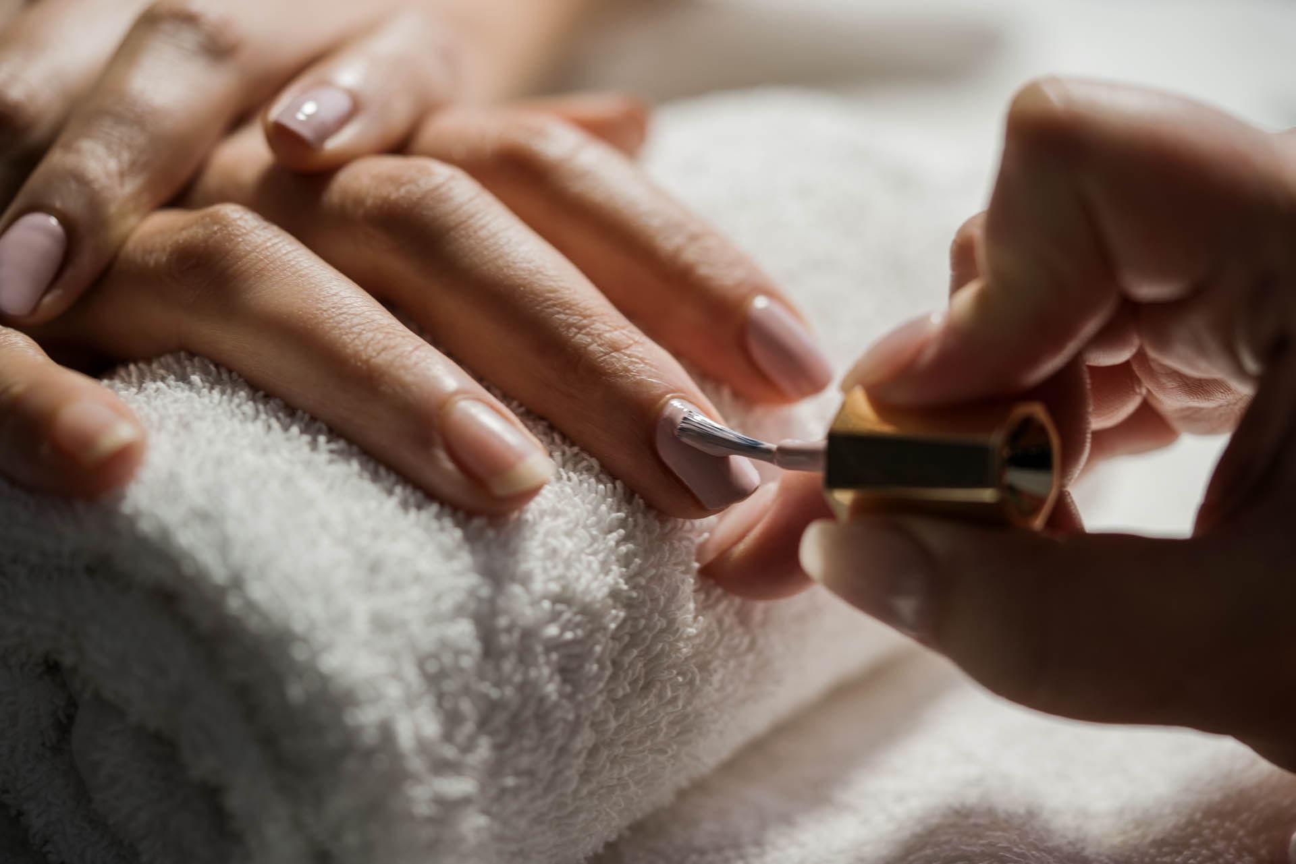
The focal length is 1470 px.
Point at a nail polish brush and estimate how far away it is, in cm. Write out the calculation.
Position in the image: (916, 460)
Endpoints: (676, 434), (1059, 471)
Apparent size = sqrt((1059 - 676)^2 + (471 - 434)^2) = 385 px
Physical size ≈ 4.9 cm
Distance from the camera = focal length * physical size / apparent size = 1470 * 4.9 / 385 = 18.7 cm
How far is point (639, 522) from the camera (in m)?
0.21
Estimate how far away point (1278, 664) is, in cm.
18.9
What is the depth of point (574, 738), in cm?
20.3
